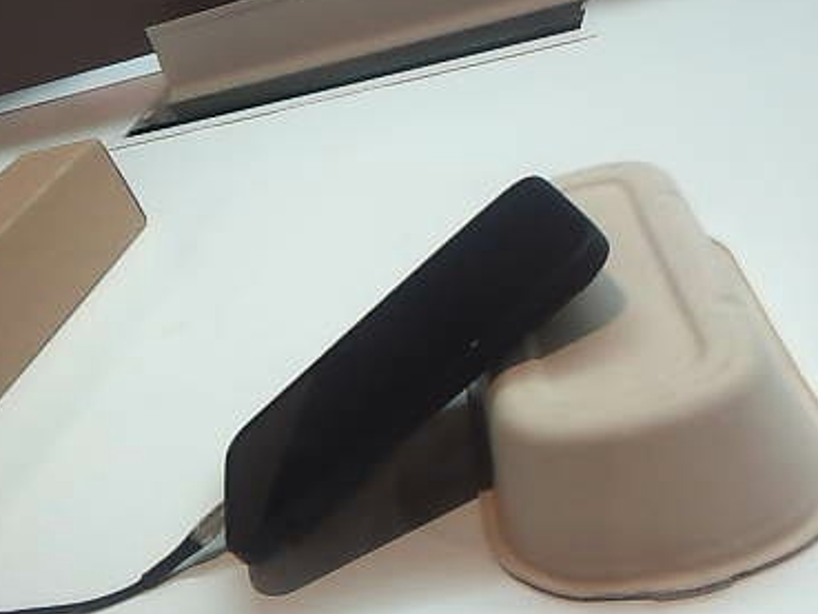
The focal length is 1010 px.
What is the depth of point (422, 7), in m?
0.772
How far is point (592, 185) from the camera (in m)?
0.399
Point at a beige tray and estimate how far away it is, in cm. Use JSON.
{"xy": [668, 453], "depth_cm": 28.6}
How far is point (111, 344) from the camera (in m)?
0.547
